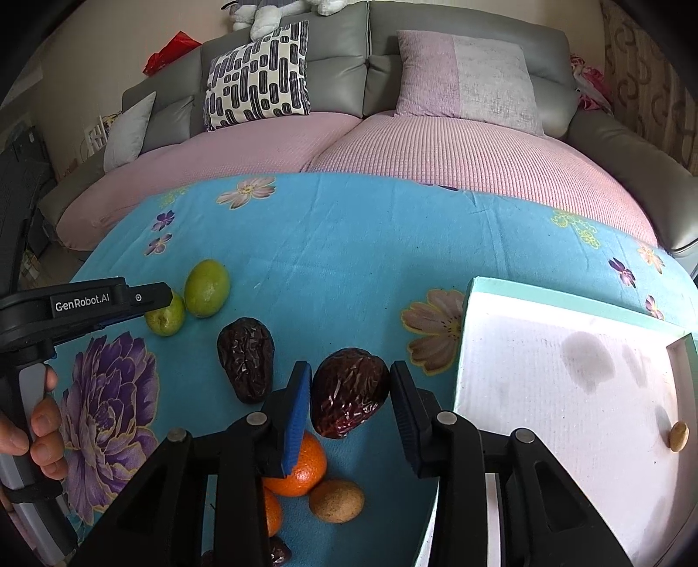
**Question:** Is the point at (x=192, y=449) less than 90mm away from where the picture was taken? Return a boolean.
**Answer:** True

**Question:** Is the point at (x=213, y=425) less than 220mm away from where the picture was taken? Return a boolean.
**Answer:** True

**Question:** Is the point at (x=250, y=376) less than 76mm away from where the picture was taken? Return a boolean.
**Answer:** False

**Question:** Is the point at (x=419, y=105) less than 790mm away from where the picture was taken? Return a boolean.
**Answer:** True

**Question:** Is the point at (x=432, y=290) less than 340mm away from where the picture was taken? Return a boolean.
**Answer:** True

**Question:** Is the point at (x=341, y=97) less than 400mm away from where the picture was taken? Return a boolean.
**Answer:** False

